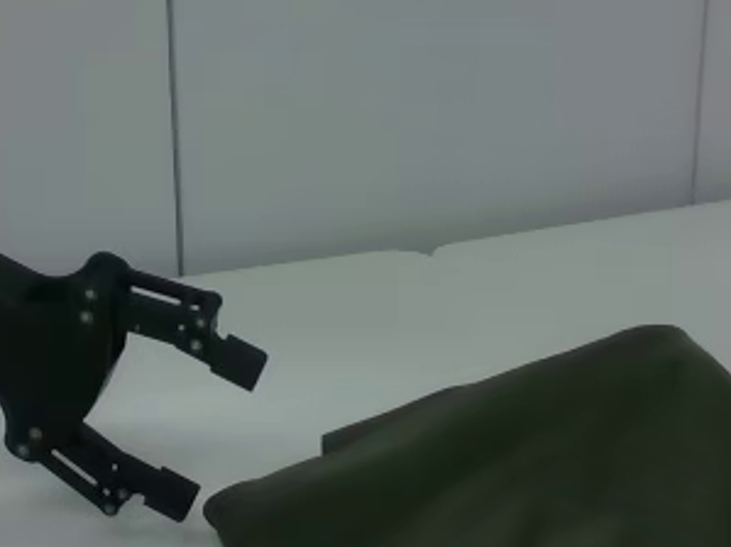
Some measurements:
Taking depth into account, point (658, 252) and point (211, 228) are 11.1 in apart.
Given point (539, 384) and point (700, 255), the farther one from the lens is point (700, 255).
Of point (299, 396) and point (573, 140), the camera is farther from point (573, 140).
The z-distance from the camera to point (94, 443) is 21.9 in.
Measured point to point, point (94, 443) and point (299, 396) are 7.1 in apart.
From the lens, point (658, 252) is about 37.4 in away.
